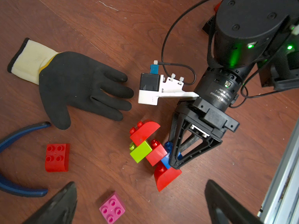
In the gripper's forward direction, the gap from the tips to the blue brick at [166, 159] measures 0.095 m.
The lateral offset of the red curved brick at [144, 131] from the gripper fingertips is 0.003 m right.
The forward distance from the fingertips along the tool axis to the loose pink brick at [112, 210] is 0.064 m.
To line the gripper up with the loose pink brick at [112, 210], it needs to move 0.050 m left.
